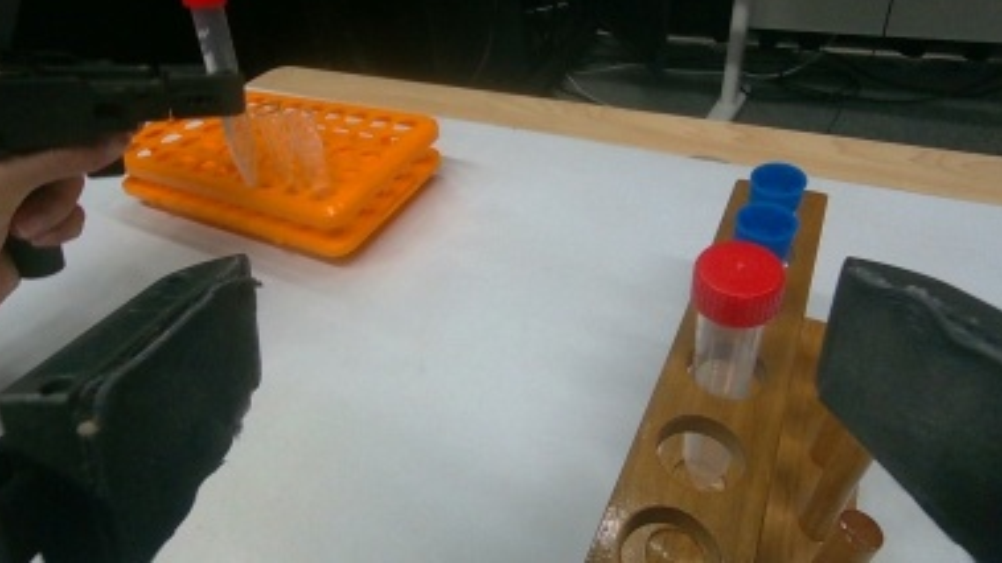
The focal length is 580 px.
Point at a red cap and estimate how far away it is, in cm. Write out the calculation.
Location: (736, 273)
Edges: (738, 241), (738, 326)
Size in pixels = 326 − 241 = 85 px
True size ≈ 2.1 cm
Depth = focal length × true size / size in pixels = 580 × 2.1 / 85 = 14.3 cm
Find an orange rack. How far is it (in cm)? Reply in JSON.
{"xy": [183, 181], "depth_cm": 39.9}
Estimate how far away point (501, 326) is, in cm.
31.2
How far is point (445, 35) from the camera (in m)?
1.612
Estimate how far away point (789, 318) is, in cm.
18.3
